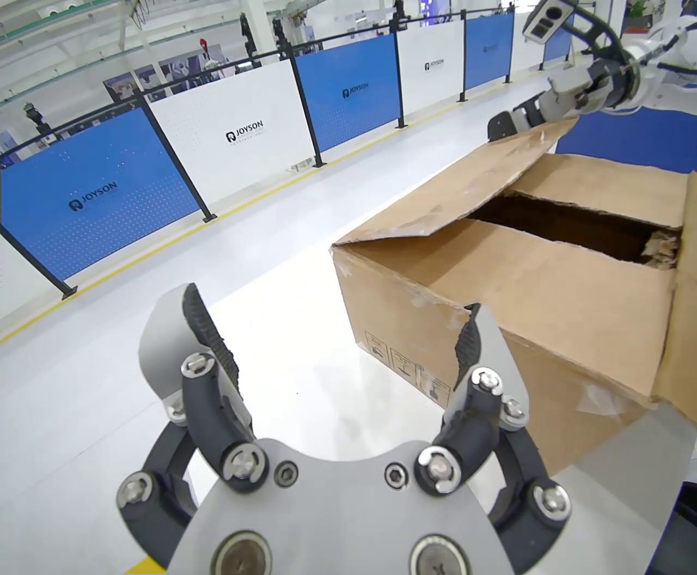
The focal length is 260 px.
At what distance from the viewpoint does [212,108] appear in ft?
7.564

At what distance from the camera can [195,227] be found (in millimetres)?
2573

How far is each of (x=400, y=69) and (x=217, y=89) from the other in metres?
2.359

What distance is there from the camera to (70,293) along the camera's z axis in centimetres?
215.2

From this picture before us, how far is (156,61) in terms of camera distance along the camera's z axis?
5.441 metres

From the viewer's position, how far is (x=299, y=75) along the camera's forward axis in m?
2.623

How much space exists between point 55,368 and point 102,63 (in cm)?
707.7

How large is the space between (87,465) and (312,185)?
2639 mm

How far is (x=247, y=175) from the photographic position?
108.24 inches

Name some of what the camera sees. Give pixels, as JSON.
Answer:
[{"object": "box", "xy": [517, 304]}]

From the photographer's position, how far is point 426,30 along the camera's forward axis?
3.100 meters

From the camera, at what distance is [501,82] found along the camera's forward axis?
429.4 cm

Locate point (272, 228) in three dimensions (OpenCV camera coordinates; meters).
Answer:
(-0.558, -0.557, 2.213)

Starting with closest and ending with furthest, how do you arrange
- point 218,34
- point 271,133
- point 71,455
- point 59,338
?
point 71,455 < point 59,338 < point 271,133 < point 218,34

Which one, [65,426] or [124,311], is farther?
[124,311]

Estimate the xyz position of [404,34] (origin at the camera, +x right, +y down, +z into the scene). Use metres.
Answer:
(0.817, -3.189, 3.009)

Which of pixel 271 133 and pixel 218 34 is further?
pixel 218 34

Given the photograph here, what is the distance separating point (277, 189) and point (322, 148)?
0.830 metres
